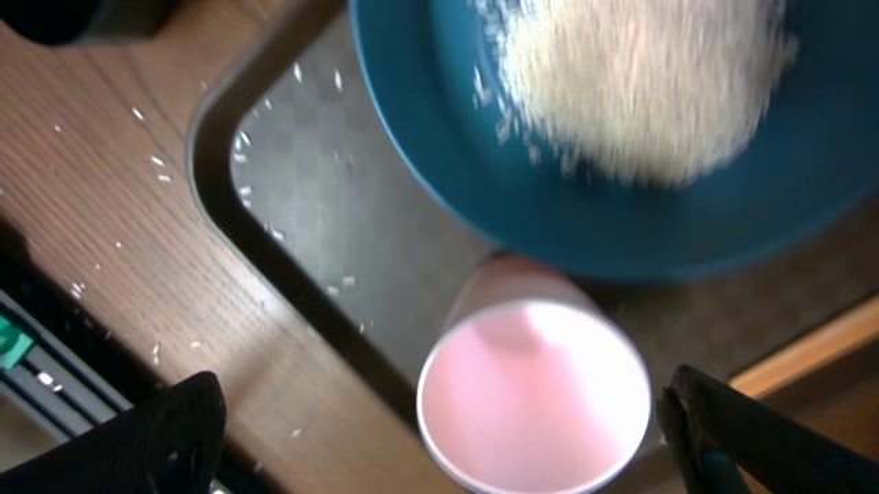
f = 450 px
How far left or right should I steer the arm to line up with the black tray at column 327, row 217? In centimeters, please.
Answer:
It's 5.5 cm to the left.
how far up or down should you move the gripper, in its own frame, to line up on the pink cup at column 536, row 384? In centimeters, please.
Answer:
The gripper should go 6.4 cm down.
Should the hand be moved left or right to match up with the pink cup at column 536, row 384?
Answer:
Hmm, right.
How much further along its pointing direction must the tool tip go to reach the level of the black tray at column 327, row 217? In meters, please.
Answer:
Looks like 0.137 m.
